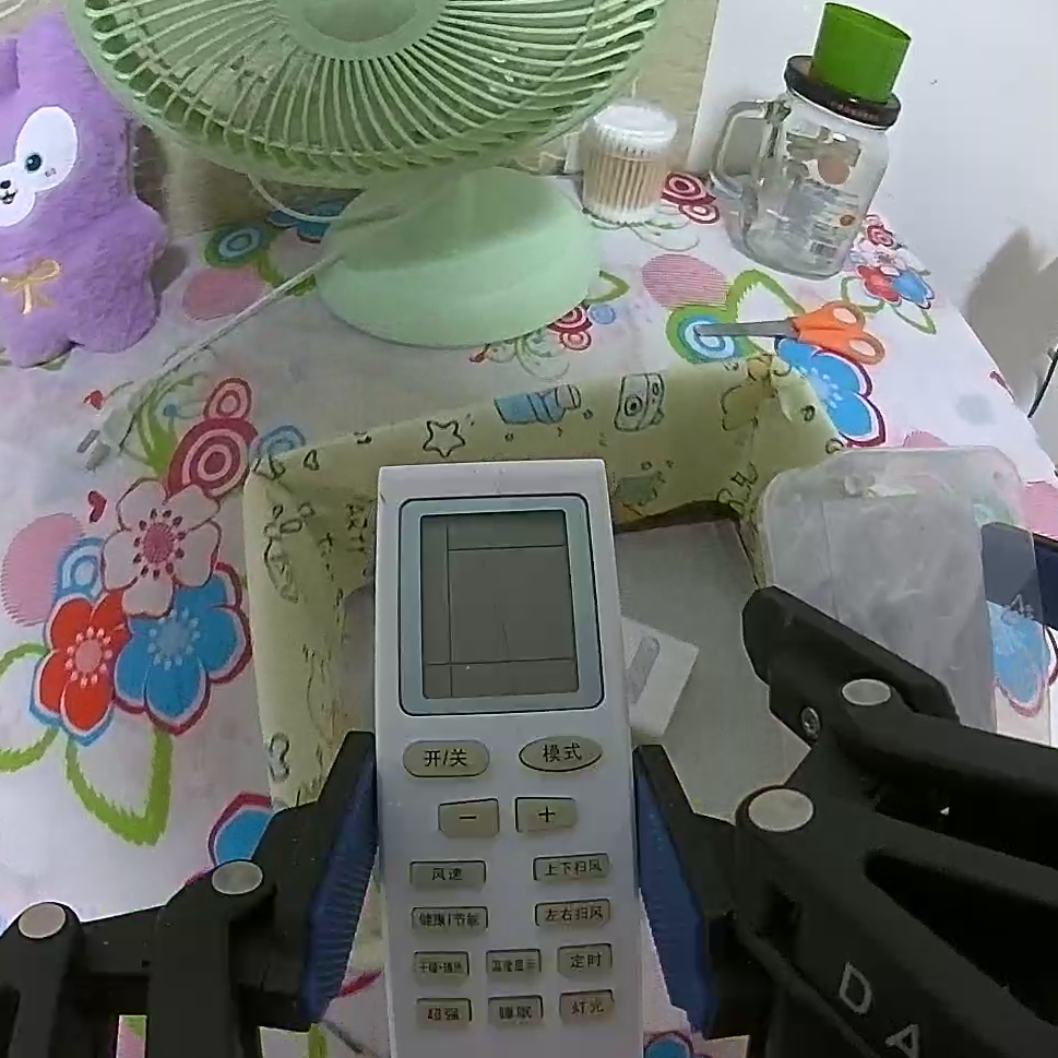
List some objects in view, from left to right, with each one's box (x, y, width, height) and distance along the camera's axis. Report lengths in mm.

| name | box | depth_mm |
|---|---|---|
| cotton swab container | [582, 100, 96, 125] | 345 |
| glass mason jar mug | [713, 56, 187, 222] | 306 |
| orange scissors | [716, 301, 169, 65] | 365 |
| clear plastic container | [760, 448, 294, 293] | 123 |

